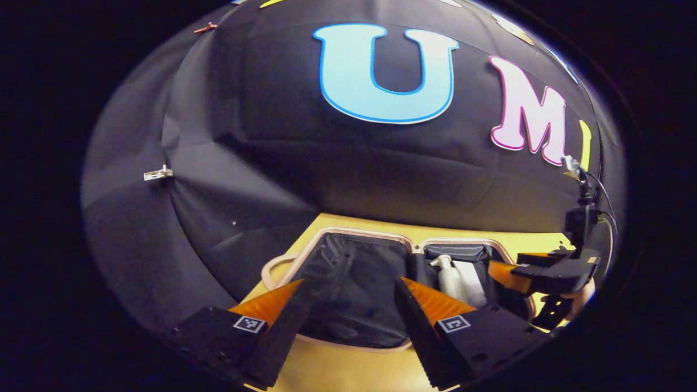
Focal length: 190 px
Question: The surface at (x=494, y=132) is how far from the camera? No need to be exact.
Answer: I'd estimate 29 centimeters.

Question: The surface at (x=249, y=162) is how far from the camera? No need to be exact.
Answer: I'd estimate 44 centimeters.

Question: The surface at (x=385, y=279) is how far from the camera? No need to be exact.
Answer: I'd estimate 31 centimeters.

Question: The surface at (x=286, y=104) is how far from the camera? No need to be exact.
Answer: I'd estimate 33 centimeters.

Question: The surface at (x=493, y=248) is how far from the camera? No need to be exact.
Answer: I'd estimate 33 centimeters.

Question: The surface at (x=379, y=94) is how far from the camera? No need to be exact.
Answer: I'd estimate 30 centimeters.

